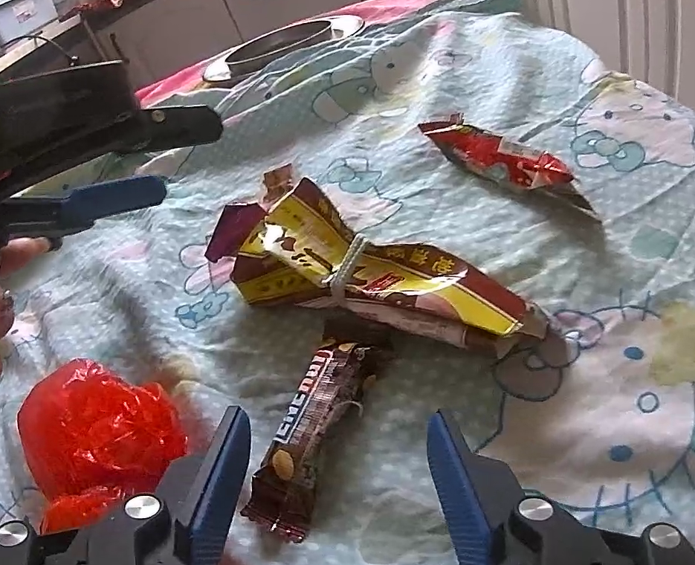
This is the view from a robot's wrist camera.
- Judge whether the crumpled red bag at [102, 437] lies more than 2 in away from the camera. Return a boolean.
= true
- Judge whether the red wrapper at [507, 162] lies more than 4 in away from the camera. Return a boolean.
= true
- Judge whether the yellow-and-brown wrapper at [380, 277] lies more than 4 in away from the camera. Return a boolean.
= true
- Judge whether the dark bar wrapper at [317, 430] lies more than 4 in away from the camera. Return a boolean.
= true
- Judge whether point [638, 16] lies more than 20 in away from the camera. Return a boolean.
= true
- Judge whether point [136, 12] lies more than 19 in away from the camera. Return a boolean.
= true
